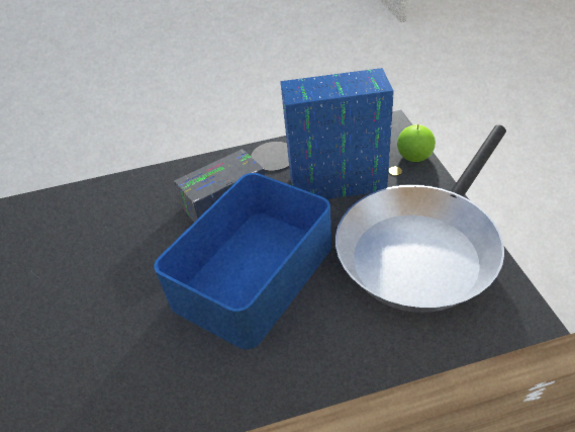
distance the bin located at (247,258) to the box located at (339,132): 9.5 in
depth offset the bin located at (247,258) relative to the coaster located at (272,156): -6.9 in
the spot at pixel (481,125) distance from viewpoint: 83.6 in
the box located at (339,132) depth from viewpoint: 32.3 in
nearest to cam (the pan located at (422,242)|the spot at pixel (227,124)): the pan located at (422,242)
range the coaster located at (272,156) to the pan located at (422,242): 13.3 in
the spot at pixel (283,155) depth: 39.6 in
